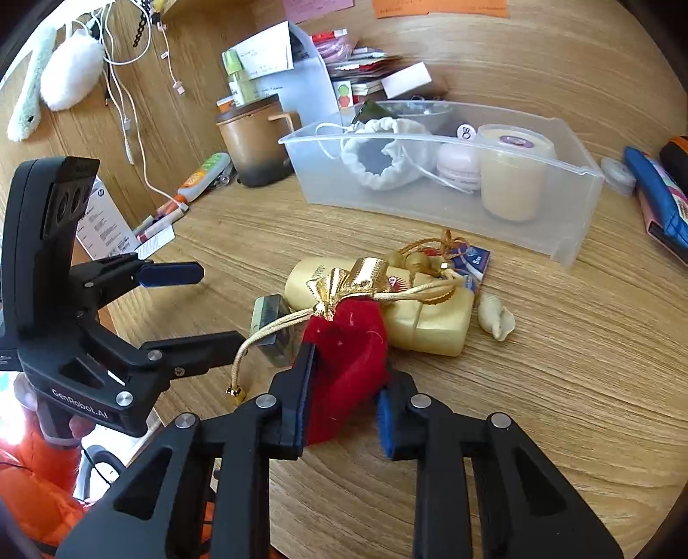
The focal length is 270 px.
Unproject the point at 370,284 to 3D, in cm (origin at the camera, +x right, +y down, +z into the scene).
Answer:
(1.3, -0.1, 11.0)

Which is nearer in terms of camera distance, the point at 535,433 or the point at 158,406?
the point at 535,433

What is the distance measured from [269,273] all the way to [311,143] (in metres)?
0.113

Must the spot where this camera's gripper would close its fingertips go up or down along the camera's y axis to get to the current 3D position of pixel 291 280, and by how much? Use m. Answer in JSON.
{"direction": "up", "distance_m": 0.040}

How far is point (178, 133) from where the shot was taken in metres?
0.332

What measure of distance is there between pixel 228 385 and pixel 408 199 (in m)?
0.181

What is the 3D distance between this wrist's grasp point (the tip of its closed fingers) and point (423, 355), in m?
0.042

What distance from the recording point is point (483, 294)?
5.73 inches

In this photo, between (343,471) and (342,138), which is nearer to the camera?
(343,471)

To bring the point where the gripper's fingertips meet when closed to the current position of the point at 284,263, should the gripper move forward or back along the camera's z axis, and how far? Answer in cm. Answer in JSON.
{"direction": "forward", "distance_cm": 7.6}

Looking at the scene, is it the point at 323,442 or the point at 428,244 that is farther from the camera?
the point at 428,244

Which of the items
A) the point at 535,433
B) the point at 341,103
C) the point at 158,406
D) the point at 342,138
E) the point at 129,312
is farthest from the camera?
the point at 341,103

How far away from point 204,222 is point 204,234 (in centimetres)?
3.5

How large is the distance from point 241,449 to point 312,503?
0.066m

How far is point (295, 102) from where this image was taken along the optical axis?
1.075ft

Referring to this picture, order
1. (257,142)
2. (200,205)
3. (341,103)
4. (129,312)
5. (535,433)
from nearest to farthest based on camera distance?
(535,433) < (129,312) < (257,142) < (341,103) < (200,205)

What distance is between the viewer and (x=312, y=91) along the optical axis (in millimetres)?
299

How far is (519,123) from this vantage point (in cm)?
19.5

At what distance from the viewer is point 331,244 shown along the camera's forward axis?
20.9cm

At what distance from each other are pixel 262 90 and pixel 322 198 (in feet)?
0.911

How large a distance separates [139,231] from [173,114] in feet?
0.671

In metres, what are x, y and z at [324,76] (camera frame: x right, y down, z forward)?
(-0.021, -0.276, 0.270)

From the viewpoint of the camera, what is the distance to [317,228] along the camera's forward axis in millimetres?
228

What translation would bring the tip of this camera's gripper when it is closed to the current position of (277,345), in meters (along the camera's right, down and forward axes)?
(-0.034, -0.006, 0.004)

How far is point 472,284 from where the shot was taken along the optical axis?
0.144 meters

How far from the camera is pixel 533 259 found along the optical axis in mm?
154

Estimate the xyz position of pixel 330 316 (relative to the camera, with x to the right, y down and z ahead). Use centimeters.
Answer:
(-0.4, 1.3, 11.2)
